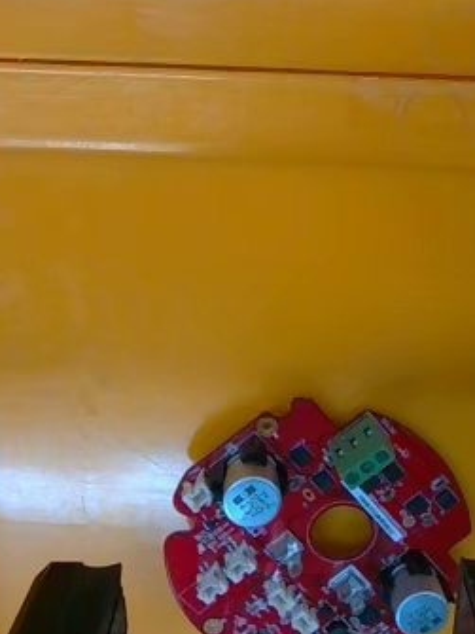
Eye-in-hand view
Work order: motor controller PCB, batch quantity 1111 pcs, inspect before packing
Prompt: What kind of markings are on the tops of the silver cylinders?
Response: Their pale blue tops have small dark printed markings.

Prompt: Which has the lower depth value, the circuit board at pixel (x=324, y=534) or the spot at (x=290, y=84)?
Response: the spot at (x=290, y=84)

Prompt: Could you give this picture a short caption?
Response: An electronics part rests on a glossy orange-yellow surface, seen from a robot's gripper.

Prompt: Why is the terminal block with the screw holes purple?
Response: It's green, not purple.

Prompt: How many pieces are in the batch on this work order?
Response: 1111 pcs

